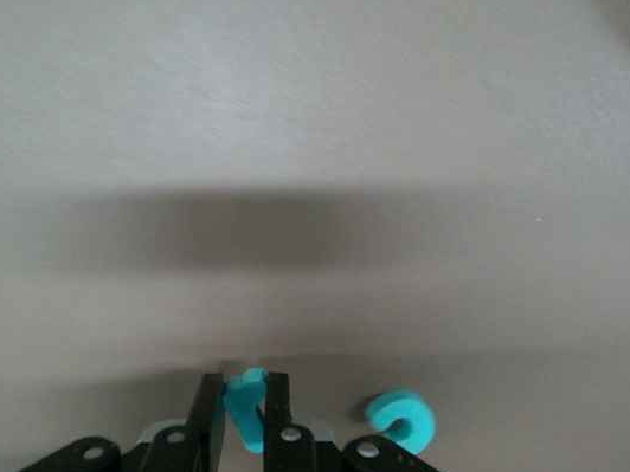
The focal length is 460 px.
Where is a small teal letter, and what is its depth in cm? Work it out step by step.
Pixel: (245, 418)
Opposite edges: (241, 441), (246, 370)
Size in pixels = √((246 − 241)² + (441 − 370)²) = 71 px
Real size ≈ 2.4 cm
Depth = focal length × real size / size in pixels = 460 × 2.4 / 71 = 15.5 cm
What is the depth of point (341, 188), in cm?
16.5
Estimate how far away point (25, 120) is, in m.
0.15
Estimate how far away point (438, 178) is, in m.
0.17
